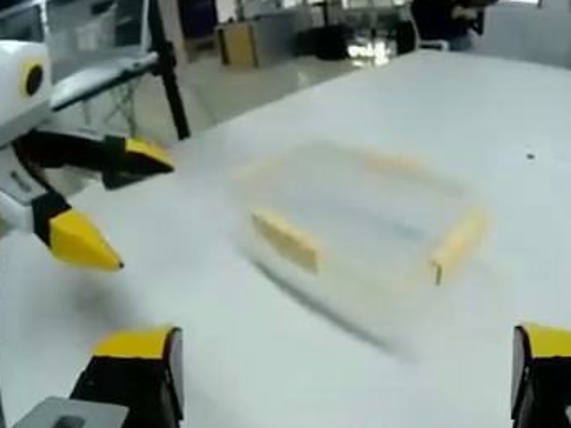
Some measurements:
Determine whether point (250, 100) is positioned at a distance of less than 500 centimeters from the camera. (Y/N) Y.
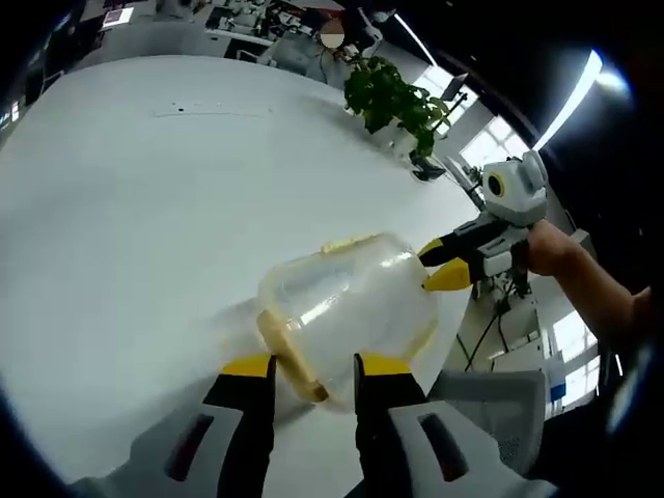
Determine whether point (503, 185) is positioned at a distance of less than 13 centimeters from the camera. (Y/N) N.
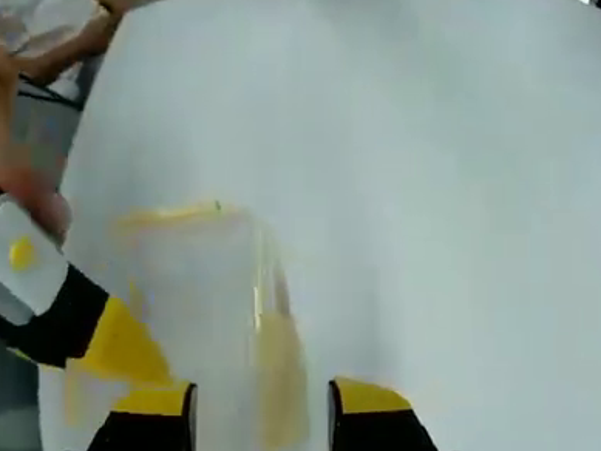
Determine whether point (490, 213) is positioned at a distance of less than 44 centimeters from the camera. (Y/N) Y.
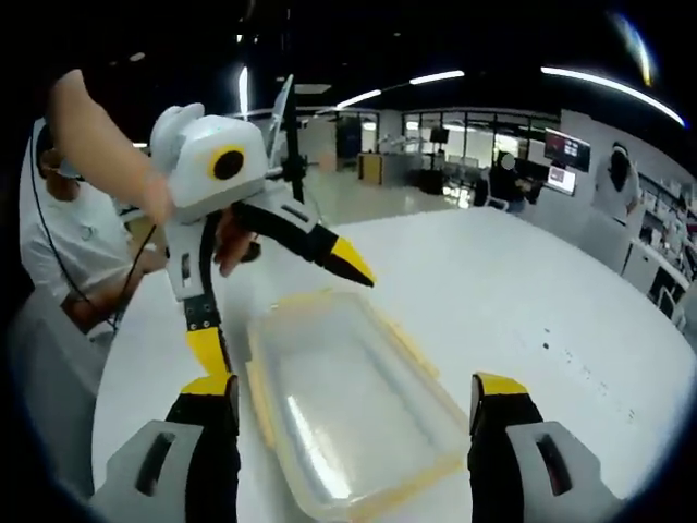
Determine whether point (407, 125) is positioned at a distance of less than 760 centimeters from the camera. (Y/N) Y.
